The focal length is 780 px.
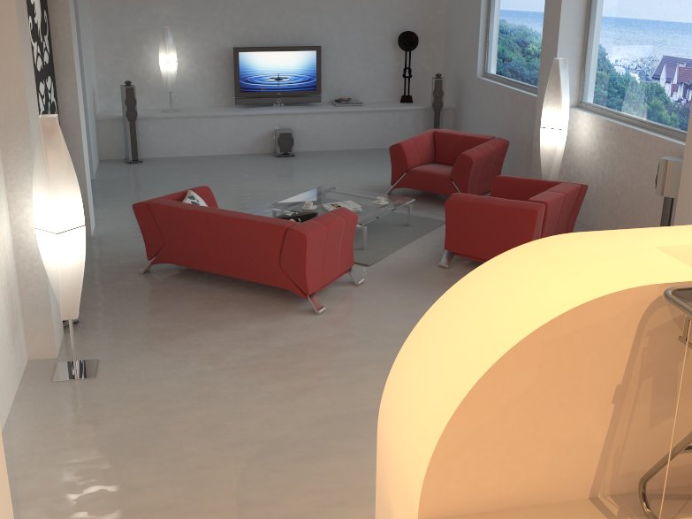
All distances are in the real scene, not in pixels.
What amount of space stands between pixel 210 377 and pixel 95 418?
2.72ft

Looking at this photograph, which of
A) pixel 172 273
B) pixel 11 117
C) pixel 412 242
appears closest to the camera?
pixel 11 117

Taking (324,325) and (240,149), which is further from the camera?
(240,149)

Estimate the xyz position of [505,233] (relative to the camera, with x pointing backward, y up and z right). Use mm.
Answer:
(-7011, 230, 1415)

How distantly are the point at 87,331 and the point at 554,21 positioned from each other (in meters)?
5.92

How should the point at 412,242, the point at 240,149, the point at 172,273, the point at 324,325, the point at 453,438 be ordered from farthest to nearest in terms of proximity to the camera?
the point at 240,149
the point at 412,242
the point at 172,273
the point at 324,325
the point at 453,438

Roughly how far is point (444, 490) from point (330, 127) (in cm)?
1005

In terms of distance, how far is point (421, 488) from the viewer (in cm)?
245

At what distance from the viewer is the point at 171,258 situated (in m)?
6.94

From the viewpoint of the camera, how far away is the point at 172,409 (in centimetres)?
497

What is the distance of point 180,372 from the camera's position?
5428 millimetres

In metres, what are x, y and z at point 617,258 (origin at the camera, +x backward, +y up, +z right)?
(-2.58, 0.00, 0.88)

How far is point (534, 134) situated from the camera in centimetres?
929

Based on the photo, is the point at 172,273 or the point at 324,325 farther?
the point at 172,273

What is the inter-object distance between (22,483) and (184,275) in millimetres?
3105

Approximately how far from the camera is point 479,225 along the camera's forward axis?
7146 mm

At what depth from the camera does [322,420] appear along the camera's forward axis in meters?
4.88

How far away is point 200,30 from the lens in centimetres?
1178

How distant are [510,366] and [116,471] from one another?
110 inches

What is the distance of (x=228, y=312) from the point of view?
6.39 meters

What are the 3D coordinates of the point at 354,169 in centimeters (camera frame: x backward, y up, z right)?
(-1107, 128, 12)

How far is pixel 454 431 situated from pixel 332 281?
173 inches

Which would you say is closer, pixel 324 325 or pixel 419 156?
pixel 324 325
